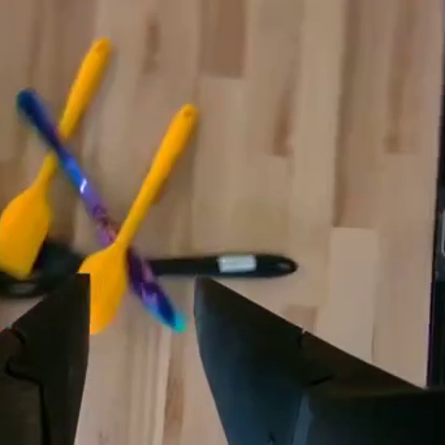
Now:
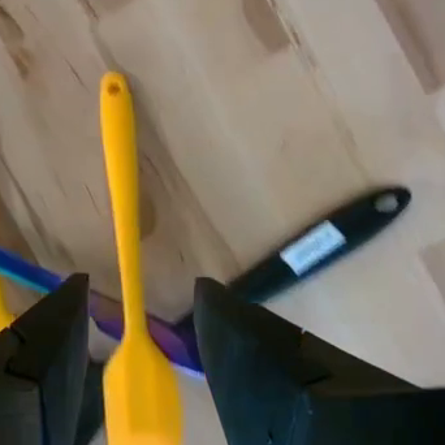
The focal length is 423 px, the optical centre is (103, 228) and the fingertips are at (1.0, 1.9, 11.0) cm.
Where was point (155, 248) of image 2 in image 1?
[154, 213]
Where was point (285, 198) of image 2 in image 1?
[236, 231]
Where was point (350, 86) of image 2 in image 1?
[301, 197]
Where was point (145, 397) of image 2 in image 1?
[104, 286]
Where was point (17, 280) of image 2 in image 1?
[65, 179]
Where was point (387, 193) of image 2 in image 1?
[287, 262]
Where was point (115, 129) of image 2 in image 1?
[176, 134]
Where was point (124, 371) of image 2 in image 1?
[99, 266]
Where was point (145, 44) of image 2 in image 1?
[217, 104]
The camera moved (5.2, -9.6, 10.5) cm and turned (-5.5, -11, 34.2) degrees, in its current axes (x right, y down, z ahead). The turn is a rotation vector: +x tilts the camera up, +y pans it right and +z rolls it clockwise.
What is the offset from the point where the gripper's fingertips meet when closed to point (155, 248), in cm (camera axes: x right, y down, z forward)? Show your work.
In image 1: (154, 213)
Lens distortion: small
Without the rotation = (154, 213) rotated by (5.5, 11, -34.2) degrees = (205, 121)
Parallax in y = 121 - 248 = -127 px
Pixels from centre = 121 - 228 = -107 px
Depth = (focal length * move down - pixels from centre * move ahead) / parallax = (423 * (-9.6) - (-107) * 10.5) / (-127) = (-4060.8 - (-1123.5)) / (-127) = -2937.3 / (-127) = 23.1 cm
Right of the camera = (x - centre x) * depth / focal length = (155 - 103) * 23.1 / 423 = 2.8 cm
Down from the camera = (y - centre y) * depth / focal length = (248 - 228) * 23.1 / 423 = 1.1 cm
Offset = (right, down, depth) - fingertips = (2.8, 1.1, 23.1) - (1.0, 1.9, 11.0) = (1.8, -0.8, 12.1) cm
Between the fingers? no
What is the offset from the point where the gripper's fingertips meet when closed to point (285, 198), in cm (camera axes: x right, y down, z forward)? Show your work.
In image 1: (236, 231)
Lens distortion: small
Without the rotation = (236, 231) rotated by (5.5, 11, -34.2) degrees = (293, 84)
Parallax in y = 84 - 198 = -114 px
Pixels from centre = 84 - 228 = -144 px
Depth = (focal length * move down - pixels from centre * move ahead) / parallax = (423 * (-9.6) - (-144) * 10.5) / (-114) = (-4060.8 - (-1512)) / (-114) = -2548.8 / (-114) = 22.4 cm
Right of the camera = (x - centre x) * depth / focal length = (285 - 103) * 22.4 / 423 = 9.6 cm
Down from the camera = (y - centre y) * depth / focal length = (198 - 228) * 22.4 / 423 = -1.6 cm
Offset = (right, down, depth) - fingertips = (9.6, -1.6, 22.4) - (1.0, 1.9, 11.0) = (8.6, -3.5, 11.4) cm
Between the fingers? no
